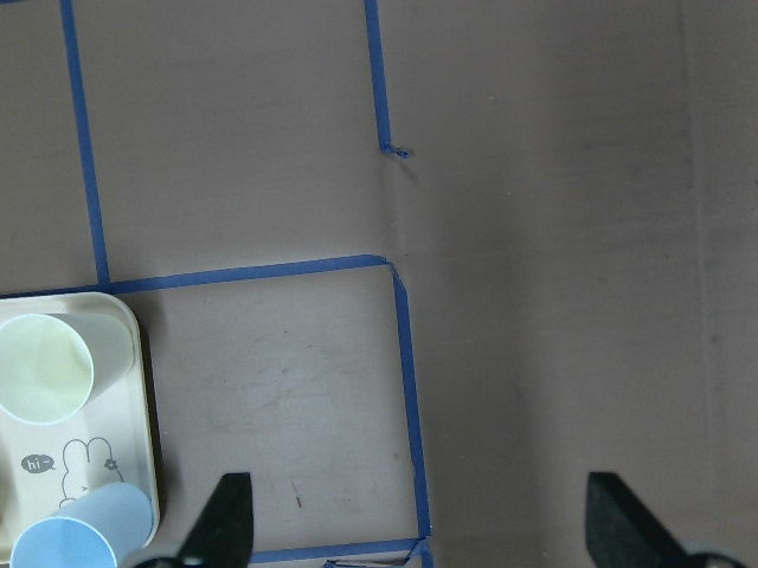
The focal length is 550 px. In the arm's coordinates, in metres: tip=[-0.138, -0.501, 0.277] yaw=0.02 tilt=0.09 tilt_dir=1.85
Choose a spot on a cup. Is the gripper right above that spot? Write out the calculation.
Cup: at (98, 529)
Spot straight below the gripper: (408, 347)
Gap right in the image ≈ -0.219 m
Gap up in the image ≈ -0.115 m
Image right, in the arm's axes = (cos(yaw), sin(yaw)) = (cos(0.02), sin(0.02)) = (1.000, 0.020)
Image up, in the arm's axes = (-sin(yaw), cos(yaw)) = (-0.020, 1.000)
Move = gap right · image right + gap up · image up = -0.219 · (1.000, 0.020) + (-0.115) · (-0.020, 1.000) = (-0.217, -0.119) m
Target = tip + move = (-0.138, -0.501) + (-0.217, -0.119) = (-0.355, -0.620) m
Length of the move = √((-0.217)² + (-0.119)²) = 0.247 m
Lined up (within 0.02 m)? 0.247 ≥ 0.02, so no
